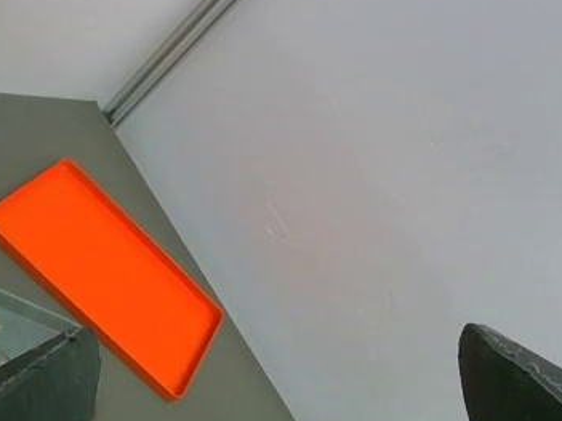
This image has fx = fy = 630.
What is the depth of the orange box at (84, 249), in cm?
82.9
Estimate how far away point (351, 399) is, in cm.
96.5
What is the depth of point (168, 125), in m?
1.048
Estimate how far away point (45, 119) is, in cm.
91.2
